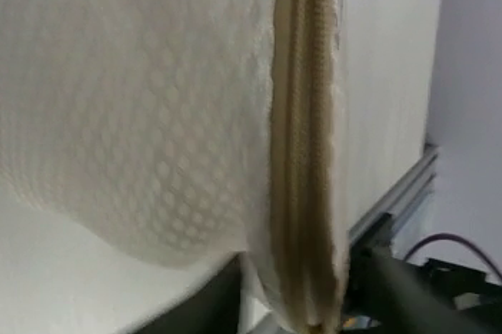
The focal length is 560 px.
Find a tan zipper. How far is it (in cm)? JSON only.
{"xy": [305, 3], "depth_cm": 11.0}
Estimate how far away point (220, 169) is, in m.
0.13
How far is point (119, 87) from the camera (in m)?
0.14
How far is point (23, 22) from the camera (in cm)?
14.6
